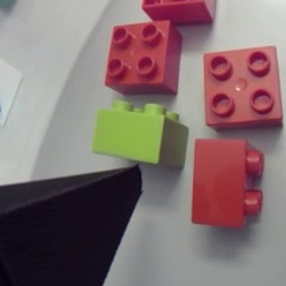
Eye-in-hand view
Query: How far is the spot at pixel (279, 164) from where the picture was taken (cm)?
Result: About 12.5 cm.
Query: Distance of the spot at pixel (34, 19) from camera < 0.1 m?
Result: No.
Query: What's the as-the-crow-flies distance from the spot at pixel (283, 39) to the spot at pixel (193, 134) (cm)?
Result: About 6.3 cm.
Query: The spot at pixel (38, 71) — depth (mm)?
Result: About 195 mm.
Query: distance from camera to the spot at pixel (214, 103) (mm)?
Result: About 119 mm.
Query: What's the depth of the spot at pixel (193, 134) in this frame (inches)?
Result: About 5.7 in.
